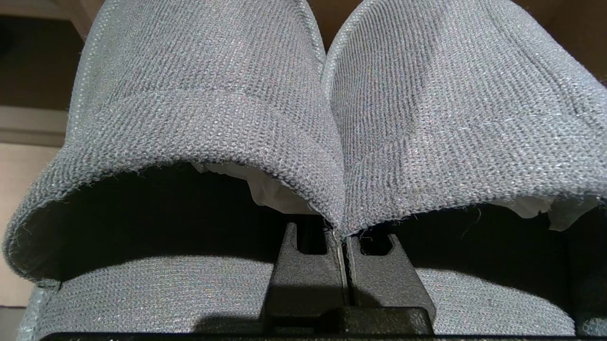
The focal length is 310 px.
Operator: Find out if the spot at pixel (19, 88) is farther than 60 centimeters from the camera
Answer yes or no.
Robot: Yes
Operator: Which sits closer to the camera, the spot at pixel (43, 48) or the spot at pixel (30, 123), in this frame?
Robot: The spot at pixel (30, 123)
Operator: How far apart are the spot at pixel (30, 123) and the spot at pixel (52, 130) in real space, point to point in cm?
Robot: 5.9 centimeters
